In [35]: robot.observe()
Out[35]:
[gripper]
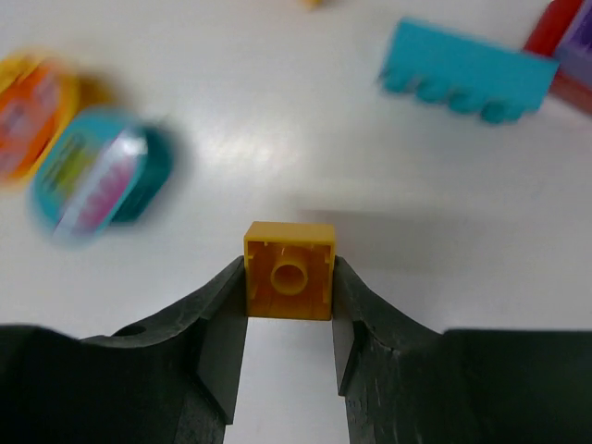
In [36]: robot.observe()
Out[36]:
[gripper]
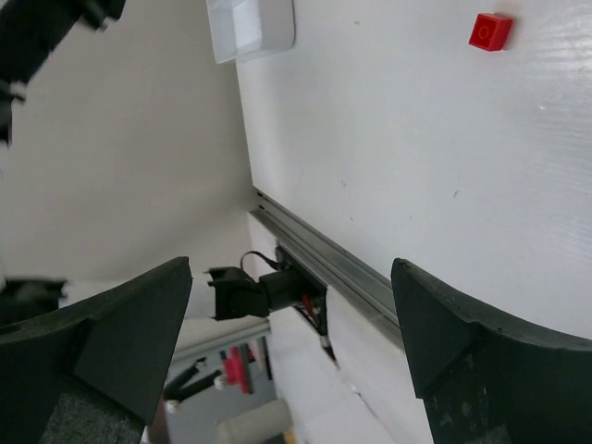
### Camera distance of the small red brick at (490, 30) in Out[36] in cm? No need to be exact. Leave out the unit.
20

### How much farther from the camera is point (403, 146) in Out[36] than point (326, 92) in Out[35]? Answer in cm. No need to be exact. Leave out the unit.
13

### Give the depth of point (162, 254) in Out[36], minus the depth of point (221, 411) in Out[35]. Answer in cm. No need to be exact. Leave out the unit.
70

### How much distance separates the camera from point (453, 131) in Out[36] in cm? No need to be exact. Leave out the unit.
24

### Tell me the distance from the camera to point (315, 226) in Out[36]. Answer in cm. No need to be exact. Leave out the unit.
51

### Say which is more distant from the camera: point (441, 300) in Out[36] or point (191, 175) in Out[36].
point (191, 175) in Out[36]

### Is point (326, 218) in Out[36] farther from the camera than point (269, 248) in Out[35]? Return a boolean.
True

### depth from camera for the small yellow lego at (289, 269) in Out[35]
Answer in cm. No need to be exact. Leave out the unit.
13

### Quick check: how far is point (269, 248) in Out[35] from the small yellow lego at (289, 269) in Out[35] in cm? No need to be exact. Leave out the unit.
1

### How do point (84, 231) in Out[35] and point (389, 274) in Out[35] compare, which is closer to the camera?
point (84, 231) in Out[35]

